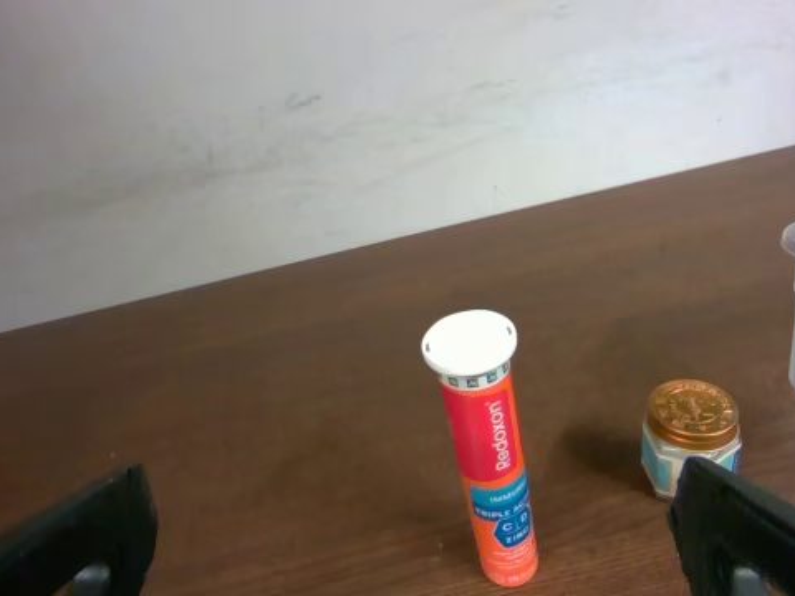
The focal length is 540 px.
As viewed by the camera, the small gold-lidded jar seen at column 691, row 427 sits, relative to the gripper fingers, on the right.
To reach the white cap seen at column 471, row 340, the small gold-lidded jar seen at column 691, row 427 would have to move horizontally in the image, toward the left.
